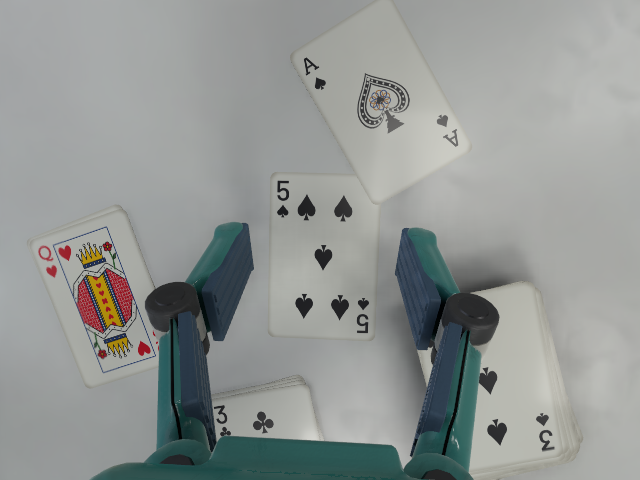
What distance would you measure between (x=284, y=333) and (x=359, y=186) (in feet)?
0.289

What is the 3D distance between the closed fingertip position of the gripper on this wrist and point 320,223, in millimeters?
40

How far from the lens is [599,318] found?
0.558 feet

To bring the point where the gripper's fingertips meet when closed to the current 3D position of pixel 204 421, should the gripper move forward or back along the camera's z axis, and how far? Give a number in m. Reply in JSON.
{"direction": "back", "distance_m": 0.058}

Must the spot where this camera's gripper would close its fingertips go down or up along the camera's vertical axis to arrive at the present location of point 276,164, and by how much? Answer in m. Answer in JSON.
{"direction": "up", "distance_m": 0.049}

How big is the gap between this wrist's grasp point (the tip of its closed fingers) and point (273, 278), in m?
0.048

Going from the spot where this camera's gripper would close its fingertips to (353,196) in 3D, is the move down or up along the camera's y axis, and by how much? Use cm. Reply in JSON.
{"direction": "up", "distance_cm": 3.2}

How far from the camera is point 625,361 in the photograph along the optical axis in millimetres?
171

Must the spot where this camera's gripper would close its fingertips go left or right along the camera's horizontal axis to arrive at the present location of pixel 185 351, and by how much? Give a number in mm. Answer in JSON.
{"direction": "left", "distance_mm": 36}

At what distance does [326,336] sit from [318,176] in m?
0.085

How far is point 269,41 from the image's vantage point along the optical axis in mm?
165

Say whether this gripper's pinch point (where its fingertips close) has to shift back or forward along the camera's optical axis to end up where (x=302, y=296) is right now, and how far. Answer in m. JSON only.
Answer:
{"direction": "forward", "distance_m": 0.039}

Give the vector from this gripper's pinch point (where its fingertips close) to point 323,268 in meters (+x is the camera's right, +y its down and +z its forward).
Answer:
(0.000, 0.006, 0.037)

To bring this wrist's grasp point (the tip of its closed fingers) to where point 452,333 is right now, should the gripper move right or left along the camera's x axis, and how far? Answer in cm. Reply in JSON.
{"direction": "right", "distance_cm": 3.5}

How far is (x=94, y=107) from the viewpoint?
0.563 feet

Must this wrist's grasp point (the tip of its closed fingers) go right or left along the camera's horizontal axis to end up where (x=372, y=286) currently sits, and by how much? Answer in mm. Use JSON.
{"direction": "right", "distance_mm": 26}

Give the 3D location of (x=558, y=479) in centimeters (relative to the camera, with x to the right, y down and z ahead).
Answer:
(13.0, 13.0, 17.8)

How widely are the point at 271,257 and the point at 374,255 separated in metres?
0.054

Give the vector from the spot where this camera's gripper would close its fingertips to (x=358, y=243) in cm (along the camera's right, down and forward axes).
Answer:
(1.9, -0.7, 3.5)

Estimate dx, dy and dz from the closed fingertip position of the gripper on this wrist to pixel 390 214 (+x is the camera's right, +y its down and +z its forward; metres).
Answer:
(0.035, -0.023, 0.034)
